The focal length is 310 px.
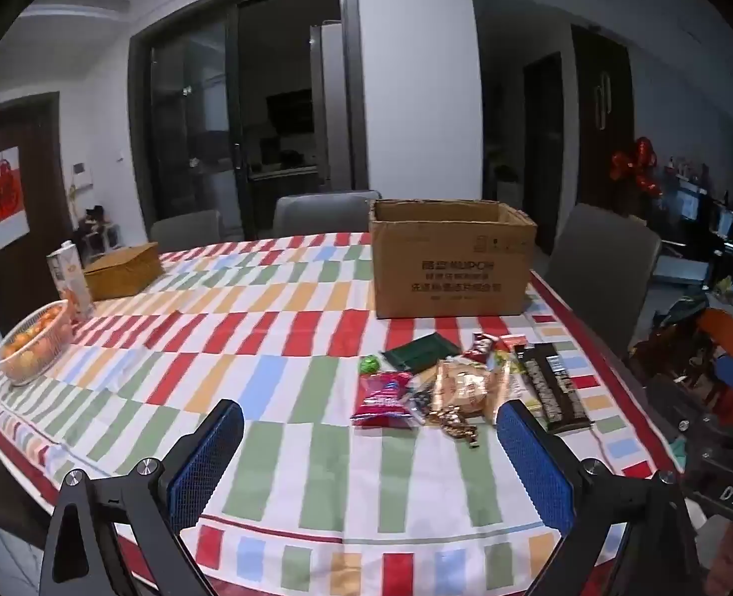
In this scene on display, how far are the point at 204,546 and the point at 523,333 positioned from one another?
0.448 m

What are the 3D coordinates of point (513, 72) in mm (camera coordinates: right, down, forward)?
(1749, -2773, 2658)

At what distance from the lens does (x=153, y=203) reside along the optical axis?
166.9cm

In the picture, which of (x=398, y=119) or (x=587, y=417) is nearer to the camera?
(x=587, y=417)

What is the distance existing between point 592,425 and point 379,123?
4.900 feet

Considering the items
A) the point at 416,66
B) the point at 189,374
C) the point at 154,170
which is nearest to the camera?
the point at 189,374

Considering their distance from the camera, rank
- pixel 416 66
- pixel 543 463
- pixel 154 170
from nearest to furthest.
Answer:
pixel 543 463 < pixel 416 66 < pixel 154 170

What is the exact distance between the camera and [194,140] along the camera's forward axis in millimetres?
1496

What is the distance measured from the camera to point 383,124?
1.340 metres

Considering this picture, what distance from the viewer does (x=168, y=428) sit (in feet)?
0.880

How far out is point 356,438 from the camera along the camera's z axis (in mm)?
265

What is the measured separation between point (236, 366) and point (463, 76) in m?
1.580

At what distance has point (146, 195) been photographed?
1.598 m

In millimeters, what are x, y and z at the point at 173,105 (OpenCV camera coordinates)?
(-1221, -1240, 1374)

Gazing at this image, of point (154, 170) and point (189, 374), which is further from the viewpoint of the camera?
point (154, 170)

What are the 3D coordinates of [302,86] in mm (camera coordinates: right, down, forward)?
(-744, -2463, 2900)

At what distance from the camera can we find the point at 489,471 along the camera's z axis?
0.218 m

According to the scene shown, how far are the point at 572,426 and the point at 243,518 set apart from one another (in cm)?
31.3

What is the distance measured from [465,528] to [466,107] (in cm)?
161.8

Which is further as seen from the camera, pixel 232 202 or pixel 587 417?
pixel 232 202

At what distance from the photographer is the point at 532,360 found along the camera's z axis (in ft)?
1.004

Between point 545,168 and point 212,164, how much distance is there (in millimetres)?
2990

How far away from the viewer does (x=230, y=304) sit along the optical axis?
52.2cm
